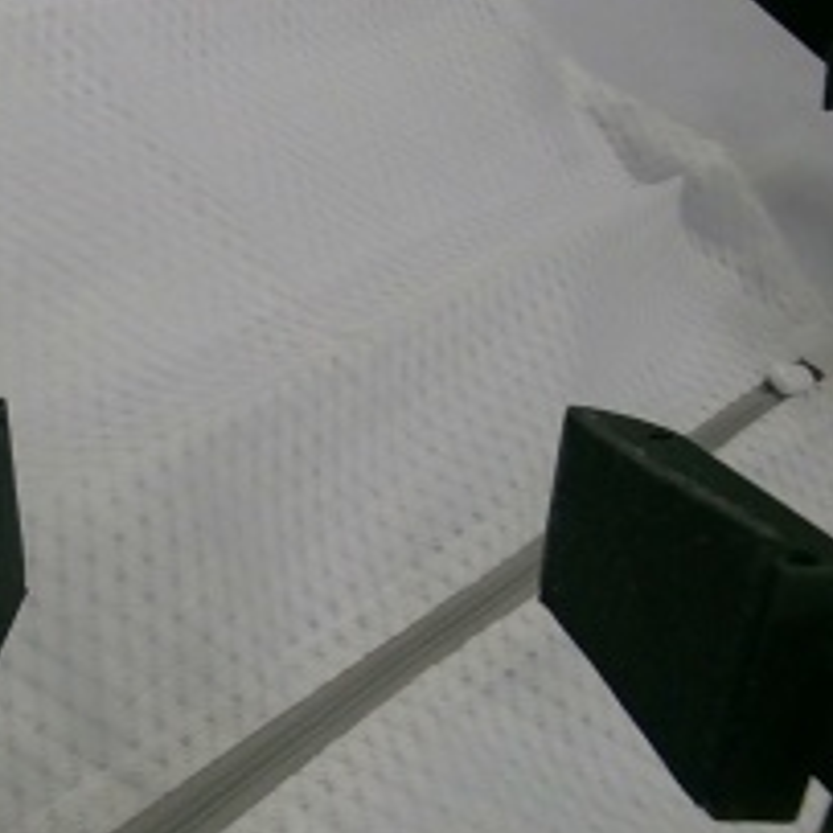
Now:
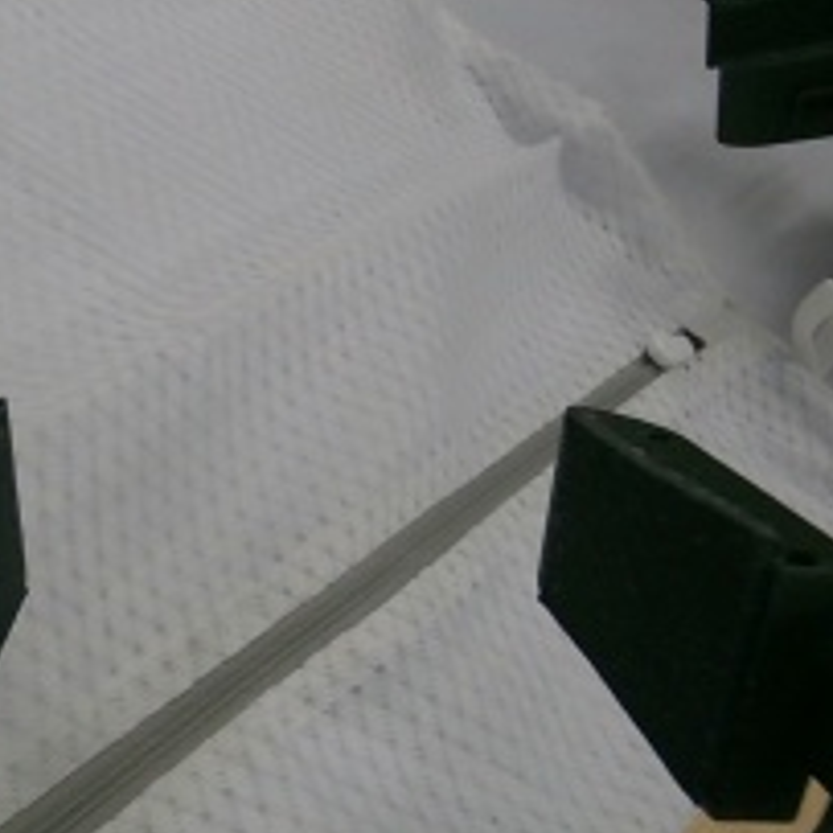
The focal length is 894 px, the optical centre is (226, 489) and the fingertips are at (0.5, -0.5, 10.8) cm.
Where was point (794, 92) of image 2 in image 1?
out of view
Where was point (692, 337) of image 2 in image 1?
[811, 367]
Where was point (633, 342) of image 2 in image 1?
[754, 370]
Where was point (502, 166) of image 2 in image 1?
[626, 202]
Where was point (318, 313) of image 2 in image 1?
[469, 329]
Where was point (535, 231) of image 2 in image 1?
[658, 264]
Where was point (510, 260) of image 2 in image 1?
[637, 290]
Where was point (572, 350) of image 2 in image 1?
[696, 376]
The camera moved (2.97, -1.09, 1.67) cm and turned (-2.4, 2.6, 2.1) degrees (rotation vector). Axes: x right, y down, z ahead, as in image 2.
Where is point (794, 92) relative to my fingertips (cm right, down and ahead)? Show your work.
Same point in image 1: out of view, so can't triangulate
Estimated depth ≈ 24.1 cm
Right of the camera ≈ 15.5 cm
Down from the camera ≈ -10.8 cm
From the fingertips = (right, down, depth) - fingertips = (15.5, -10.8, 24.1) - (0.5, -0.5, 10.8) = (15.0, -10.3, 13.3) cm
Would closing now pinch that exact spot? no
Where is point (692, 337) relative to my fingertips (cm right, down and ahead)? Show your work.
Same point in image 1: (811, 367)
Lens distortion: small
Without the rotation = (811, 367) rotated by (2.4, -2.6, -2.1) degrees = (753, 312)
Shift in x = 753 - 692 = 61 px
Pixels from centre = 753 - 226 = 527 px
Depth = (focal length × move right - pixels from centre × move ahead) / shift = (894 × 2.97 - 527 × 1.67) / 61 = (2655.18 - 880.09) / 61 = 1775.09 / 61 = 29.1 cm
Right of the camera ≈ 15.3 cm
Down from the camera ≈ -5.0 cm
From the fingertips = (right, down, depth) - fingertips = (15.3, -5.0, 29.1) - (0.5, -0.5, 10.8) = (14.8, -4.5, 18.3) cm
Would closing now pinch that exact spot? no
